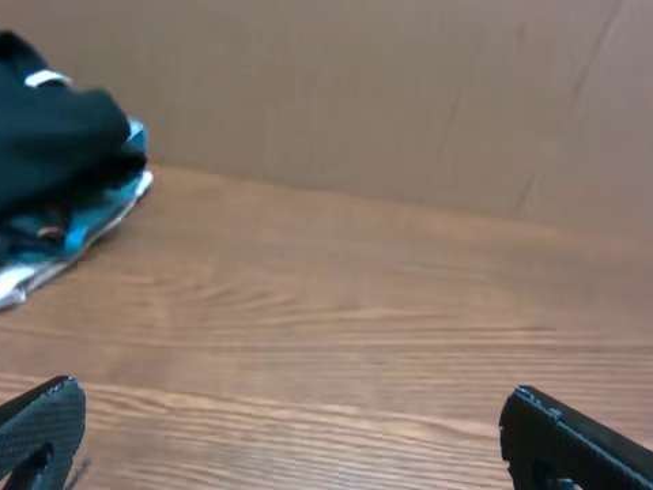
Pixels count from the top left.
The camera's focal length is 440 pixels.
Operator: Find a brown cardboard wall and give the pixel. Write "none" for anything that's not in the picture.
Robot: (404, 95)
